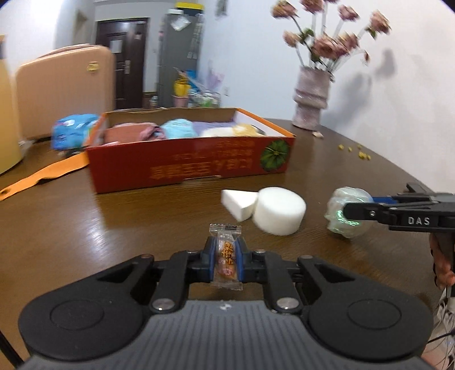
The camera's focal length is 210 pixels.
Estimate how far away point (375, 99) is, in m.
0.619
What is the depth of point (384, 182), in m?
0.423
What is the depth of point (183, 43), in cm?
242.6
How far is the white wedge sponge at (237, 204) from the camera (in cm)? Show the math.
Real size: about 3.7 cm
Opposite edges: (236, 220), (239, 190)
Size in the image = sqrt((239 - 236)^2 + (220 - 190)^2) = 30 px
Distance = focal length * real size / size in the image = 210 * 3.7 / 30 = 25.9 cm
